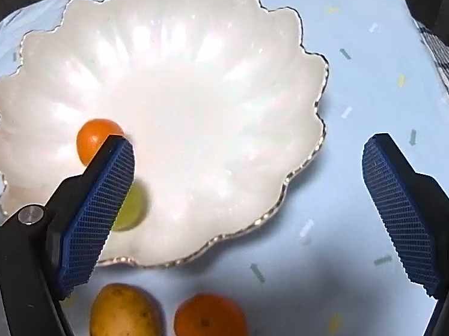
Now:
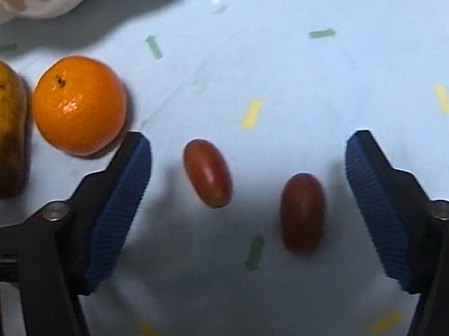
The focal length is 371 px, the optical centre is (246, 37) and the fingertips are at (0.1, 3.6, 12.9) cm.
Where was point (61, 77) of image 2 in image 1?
[202, 319]
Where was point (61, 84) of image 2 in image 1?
[203, 324]
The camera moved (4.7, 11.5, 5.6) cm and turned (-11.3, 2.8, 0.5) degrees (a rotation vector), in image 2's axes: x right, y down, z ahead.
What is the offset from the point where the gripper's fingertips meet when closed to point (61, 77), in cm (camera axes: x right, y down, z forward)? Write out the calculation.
In image 1: (202, 319)
Lens distortion: too large to triangulate
Estimated depth ≈ 14.6 cm
Right of the camera ≈ -8.0 cm
Down from the camera ≈ 1.7 cm
From the fingertips = (right, down, depth) − fingertips = (-8.0, 1.7, 14.6) − (0.1, 3.6, 12.9) = (-8.1, -1.9, 1.7) cm
Is that point where the fingertips would close? no
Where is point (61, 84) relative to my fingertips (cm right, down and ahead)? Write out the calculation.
In image 1: (203, 324)
Lens distortion: too large to triangulate
Estimated depth ≈ 14.4 cm
Right of the camera ≈ -8.0 cm
Down from the camera ≈ 2.0 cm
From the fingertips = (right, down, depth) − fingertips = (-8.0, 2.0, 14.4) − (0.1, 3.6, 12.9) = (-8.1, -1.6, 1.5) cm
Is that point where the fingertips would close? no
